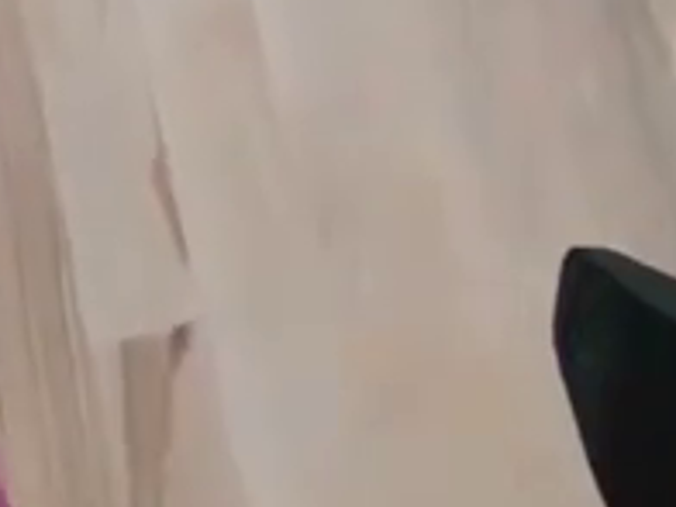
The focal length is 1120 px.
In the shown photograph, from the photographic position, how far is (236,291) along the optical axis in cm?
38.8

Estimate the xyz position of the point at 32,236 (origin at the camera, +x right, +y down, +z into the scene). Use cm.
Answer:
(-11.4, -0.6, 40.9)

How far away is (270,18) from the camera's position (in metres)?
0.396

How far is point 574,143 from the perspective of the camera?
366 mm

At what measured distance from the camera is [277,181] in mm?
389

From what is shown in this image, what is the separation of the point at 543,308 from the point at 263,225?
0.311 ft

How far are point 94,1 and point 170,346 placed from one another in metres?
0.135

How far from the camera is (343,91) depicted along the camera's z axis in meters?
0.386

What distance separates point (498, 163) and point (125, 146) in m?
0.133

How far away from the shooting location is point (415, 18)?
38.3 cm

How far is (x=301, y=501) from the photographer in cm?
37.5

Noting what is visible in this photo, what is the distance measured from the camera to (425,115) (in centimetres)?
37.9

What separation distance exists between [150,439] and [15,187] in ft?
0.353

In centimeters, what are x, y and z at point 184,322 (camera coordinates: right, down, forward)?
(-5.4, 2.3, 39.1)

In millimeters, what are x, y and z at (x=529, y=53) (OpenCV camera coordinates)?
(61, -66, 372)

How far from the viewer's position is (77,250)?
0.404 metres

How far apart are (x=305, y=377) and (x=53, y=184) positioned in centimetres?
11.9

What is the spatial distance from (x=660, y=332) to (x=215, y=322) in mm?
302
